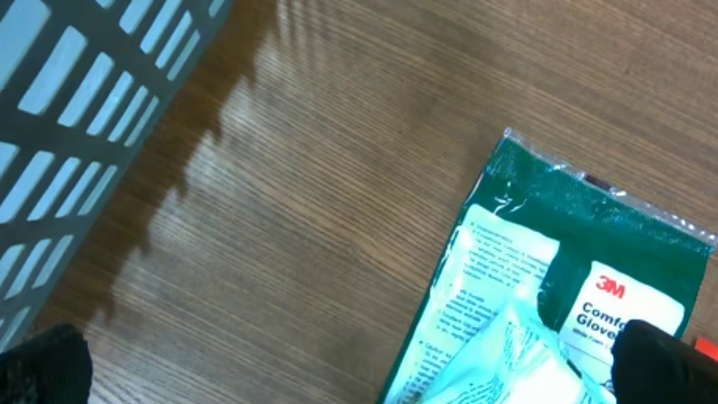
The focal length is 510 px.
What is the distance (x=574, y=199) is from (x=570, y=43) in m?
0.093

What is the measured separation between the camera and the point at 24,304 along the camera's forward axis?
21.4cm

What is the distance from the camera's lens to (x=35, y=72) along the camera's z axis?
13.0 cm

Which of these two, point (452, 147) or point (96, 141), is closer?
point (96, 141)

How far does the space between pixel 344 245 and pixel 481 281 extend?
75mm

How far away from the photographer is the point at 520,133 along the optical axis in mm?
289

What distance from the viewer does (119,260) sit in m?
0.274

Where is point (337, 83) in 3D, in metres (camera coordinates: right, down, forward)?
(-0.012, -0.067, 0.285)

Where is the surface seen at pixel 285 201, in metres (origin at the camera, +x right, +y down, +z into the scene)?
(-0.040, -0.001, 0.280)

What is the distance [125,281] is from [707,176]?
0.333 metres

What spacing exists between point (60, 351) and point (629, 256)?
276mm

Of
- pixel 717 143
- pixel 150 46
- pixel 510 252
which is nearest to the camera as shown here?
pixel 150 46

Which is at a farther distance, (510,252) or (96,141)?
(510,252)

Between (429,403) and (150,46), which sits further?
(429,403)

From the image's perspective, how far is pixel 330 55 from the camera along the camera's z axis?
0.286 meters

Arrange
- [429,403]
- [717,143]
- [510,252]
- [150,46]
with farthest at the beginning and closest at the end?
1. [717,143]
2. [510,252]
3. [429,403]
4. [150,46]

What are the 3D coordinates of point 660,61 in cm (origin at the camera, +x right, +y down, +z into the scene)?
(17.9, -8.3, 29.5)

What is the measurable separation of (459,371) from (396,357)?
0.125 feet

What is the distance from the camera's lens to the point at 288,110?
283mm

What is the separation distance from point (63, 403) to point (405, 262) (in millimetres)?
214

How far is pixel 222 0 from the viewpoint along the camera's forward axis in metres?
0.240

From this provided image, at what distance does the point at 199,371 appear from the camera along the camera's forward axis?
0.274 meters

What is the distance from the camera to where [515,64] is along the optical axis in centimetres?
29.1
